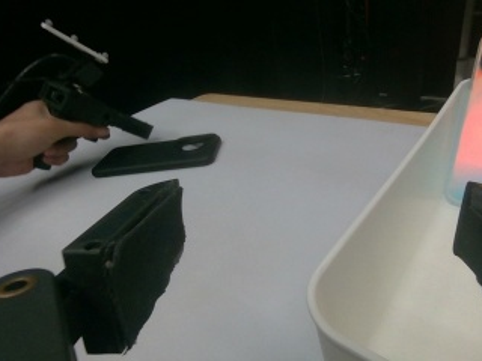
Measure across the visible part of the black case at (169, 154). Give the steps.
Actual size ≈ 16.6 cm
Edge pixels: (98, 163), (218, 148)
Size in pixels = √((218 - 98)² + (163 - 148)²) = 121 px
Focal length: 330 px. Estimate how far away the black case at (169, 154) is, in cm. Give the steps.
Distance from the camera = focal length · actual size / size in pixels = 330 · 16.6 / 121 = 45.3 cm
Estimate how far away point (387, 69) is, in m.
1.915
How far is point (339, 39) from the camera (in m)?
1.952
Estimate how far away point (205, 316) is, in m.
0.225
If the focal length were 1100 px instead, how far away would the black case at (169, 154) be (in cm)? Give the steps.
Distance from the camera = focal length · actual size / size in pixels = 1100 · 16.6 / 121 = 150.9 cm
